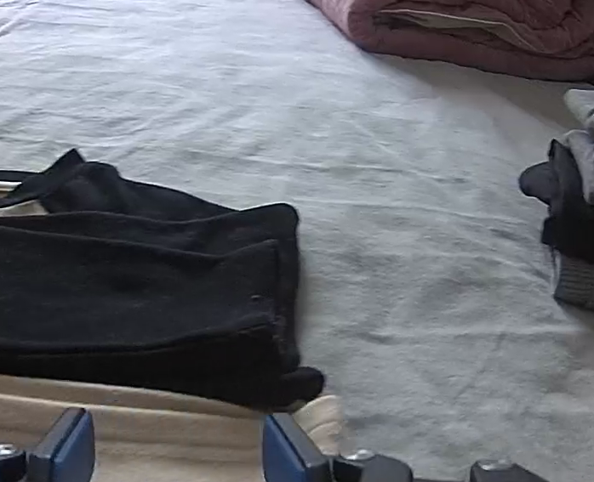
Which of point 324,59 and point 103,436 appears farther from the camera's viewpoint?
point 324,59

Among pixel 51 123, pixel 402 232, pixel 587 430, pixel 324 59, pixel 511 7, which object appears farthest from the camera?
pixel 511 7

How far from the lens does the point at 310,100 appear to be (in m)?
0.57

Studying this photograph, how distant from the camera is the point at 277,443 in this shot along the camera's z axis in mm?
118

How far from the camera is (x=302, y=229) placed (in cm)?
36.7

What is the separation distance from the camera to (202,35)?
2.548 feet

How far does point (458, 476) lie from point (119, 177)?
0.25 m

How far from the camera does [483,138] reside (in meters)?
0.57

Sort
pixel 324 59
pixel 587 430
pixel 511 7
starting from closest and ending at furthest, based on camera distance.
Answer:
pixel 587 430 < pixel 324 59 < pixel 511 7

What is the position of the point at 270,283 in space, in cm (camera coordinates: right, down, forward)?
(-1.2, 1.8, 27.4)

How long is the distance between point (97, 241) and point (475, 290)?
7.93 inches

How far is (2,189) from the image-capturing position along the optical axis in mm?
338

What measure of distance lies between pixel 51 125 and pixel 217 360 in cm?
30.3

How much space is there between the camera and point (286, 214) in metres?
0.33

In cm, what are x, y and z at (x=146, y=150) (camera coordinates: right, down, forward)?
(-10.1, -6.2, 42.1)

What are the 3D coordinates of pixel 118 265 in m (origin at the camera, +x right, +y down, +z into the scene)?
(-0.081, 0.011, 0.280)

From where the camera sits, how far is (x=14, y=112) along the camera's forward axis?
44.8cm

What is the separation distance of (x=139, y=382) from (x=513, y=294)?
0.22 metres

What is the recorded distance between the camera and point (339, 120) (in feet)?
1.76

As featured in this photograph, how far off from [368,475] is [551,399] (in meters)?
0.21

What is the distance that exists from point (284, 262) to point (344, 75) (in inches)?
16.33

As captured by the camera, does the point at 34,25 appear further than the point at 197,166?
Yes
